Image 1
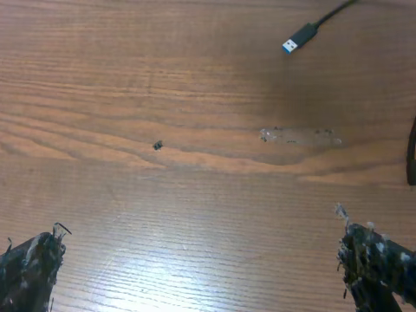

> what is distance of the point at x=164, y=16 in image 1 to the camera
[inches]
13.0 in
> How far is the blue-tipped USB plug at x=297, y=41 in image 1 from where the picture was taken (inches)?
11.9 in
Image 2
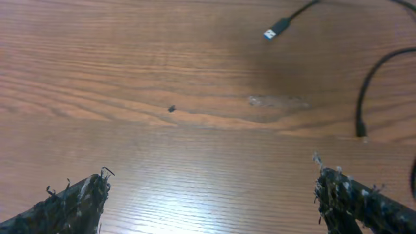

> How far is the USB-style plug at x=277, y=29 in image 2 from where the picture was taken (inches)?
11.8 in
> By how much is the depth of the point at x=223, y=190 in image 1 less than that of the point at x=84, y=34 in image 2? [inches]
2.0 in
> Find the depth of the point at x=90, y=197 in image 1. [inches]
12.1 in
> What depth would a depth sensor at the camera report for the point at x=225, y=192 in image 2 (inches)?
11.2 in
